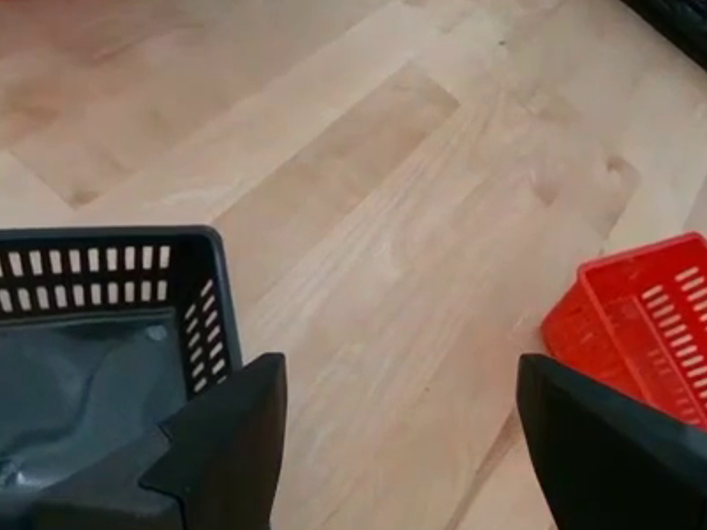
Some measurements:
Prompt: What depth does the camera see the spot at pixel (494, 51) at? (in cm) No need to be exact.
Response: 45 cm.

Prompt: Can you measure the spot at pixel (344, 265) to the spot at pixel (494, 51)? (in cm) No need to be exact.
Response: 25 cm.

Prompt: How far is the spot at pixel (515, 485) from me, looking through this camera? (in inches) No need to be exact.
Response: 11 in.

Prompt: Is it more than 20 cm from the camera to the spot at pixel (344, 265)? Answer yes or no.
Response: Yes.

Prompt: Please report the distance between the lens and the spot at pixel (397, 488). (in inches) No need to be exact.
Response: 10 in.

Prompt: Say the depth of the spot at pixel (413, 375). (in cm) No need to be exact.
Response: 30 cm.

